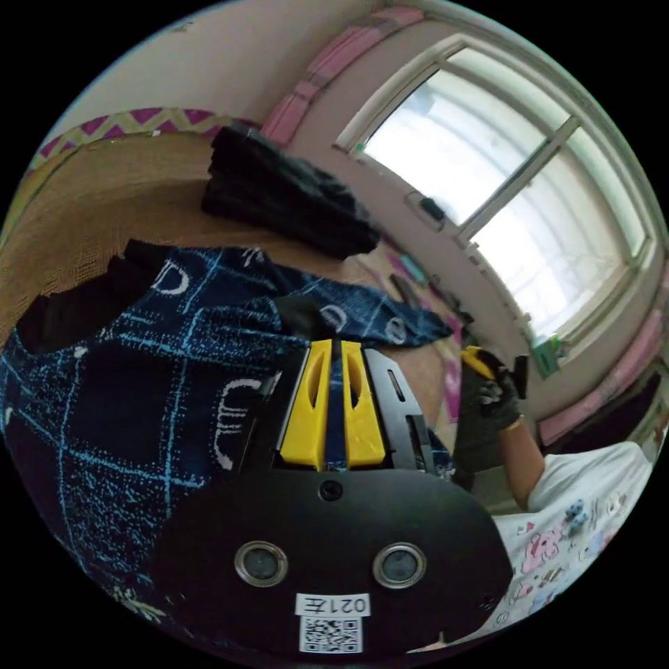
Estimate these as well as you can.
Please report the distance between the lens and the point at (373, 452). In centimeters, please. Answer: About 6.2 cm.
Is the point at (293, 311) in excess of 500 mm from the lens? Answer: no
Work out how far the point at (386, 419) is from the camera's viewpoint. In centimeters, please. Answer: Close to 7.3 cm.
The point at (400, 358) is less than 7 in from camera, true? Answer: no
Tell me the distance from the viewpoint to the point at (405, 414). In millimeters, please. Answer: 75 mm.
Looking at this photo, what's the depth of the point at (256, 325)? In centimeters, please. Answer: It's about 20.8 cm away.
